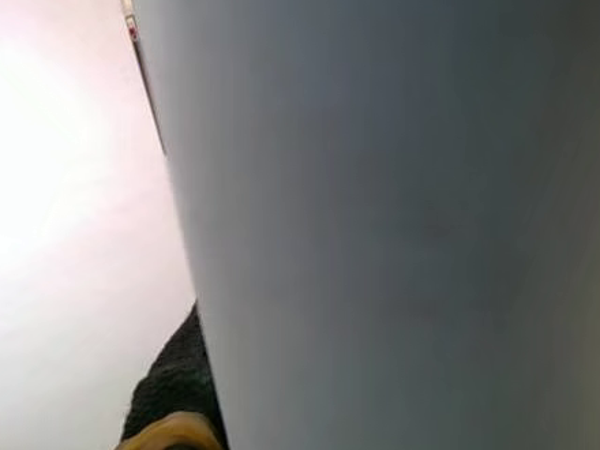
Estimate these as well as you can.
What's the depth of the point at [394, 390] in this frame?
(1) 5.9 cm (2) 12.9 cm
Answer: (1) 5.9 cm
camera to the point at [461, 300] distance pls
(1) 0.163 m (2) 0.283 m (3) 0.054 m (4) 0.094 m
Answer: (3) 0.054 m
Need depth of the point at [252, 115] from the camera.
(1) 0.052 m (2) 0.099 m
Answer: (1) 0.052 m
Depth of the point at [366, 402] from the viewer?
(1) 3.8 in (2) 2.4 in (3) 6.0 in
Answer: (2) 2.4 in
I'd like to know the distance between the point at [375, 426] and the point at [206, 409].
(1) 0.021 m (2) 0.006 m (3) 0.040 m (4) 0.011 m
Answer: (1) 0.021 m
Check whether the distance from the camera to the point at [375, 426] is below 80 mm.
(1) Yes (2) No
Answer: (1) Yes
